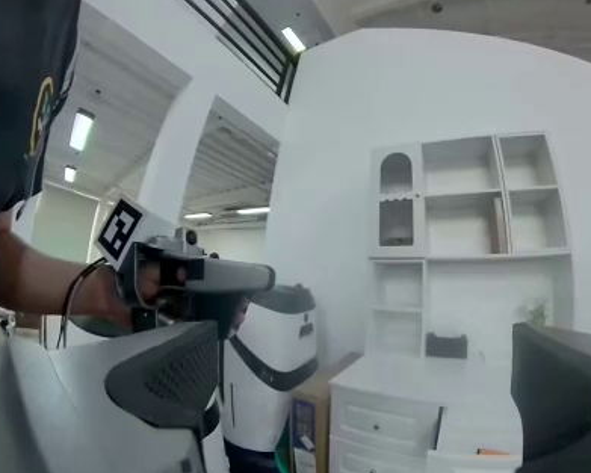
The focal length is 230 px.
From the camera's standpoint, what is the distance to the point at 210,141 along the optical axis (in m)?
2.521

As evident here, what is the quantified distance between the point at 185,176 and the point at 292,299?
1026 mm

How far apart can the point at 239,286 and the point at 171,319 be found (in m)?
0.091

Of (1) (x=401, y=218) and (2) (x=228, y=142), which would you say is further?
(2) (x=228, y=142)

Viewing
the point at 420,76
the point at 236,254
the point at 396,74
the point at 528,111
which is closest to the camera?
the point at 528,111

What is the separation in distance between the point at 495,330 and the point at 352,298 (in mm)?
856

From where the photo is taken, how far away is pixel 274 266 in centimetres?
187.7

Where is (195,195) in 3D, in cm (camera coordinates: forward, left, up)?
(496.2, 217.6, 84.1)

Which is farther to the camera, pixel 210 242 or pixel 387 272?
pixel 210 242

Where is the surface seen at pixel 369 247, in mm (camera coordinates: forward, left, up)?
(1151, -381, -60)

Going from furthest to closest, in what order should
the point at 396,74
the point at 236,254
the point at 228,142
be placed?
the point at 236,254
the point at 228,142
the point at 396,74

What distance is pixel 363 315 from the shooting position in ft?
4.386

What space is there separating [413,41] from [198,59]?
1845 mm

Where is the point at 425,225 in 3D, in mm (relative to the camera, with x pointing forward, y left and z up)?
(989, -626, 44)

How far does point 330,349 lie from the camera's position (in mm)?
1429

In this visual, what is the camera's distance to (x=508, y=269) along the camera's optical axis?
0.878 metres

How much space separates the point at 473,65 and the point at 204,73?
6.799ft

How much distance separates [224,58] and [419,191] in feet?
6.098

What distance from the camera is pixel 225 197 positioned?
4.697m

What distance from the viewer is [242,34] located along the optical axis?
2.006 meters

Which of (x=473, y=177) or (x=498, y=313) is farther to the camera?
(x=473, y=177)

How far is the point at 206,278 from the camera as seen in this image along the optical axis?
20.9 centimetres

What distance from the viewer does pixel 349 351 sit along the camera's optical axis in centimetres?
134.5
